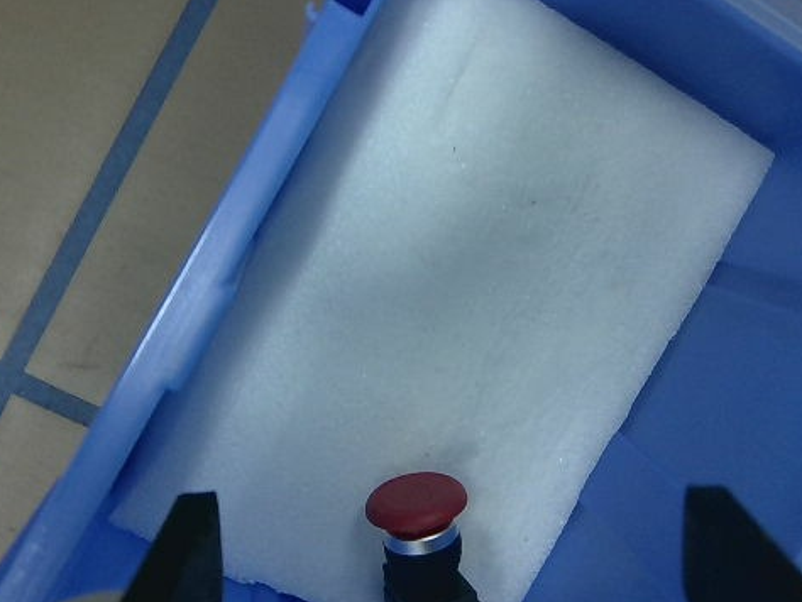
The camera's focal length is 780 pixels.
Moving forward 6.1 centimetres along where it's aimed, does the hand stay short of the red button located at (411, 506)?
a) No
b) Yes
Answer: b
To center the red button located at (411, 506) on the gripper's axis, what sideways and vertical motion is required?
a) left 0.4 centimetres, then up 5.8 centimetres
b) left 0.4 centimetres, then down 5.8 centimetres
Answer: b
